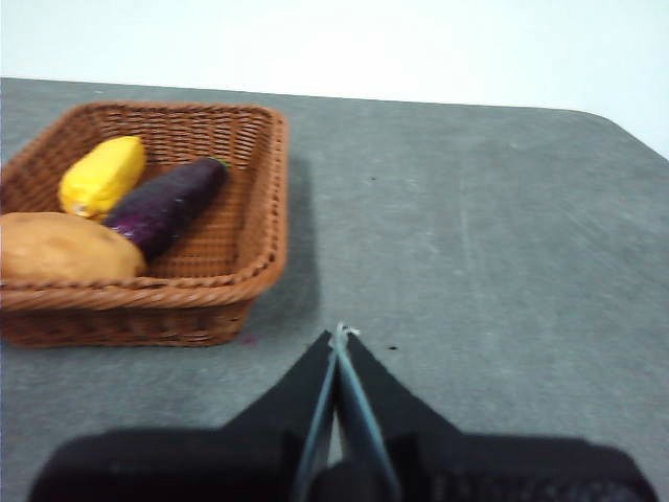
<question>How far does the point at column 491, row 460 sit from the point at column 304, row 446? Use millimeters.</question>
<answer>It comes to 31 millimeters.</answer>
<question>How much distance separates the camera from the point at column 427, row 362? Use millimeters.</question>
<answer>Maybe 285 millimeters.</answer>
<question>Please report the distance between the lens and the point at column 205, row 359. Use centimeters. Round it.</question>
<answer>The depth is 27 centimeters.</answer>
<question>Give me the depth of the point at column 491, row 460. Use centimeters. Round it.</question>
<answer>About 5 centimeters from the camera.</answer>
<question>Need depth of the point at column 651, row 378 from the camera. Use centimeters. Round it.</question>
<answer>29 centimeters.</answer>
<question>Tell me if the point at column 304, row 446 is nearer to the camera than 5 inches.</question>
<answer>yes</answer>
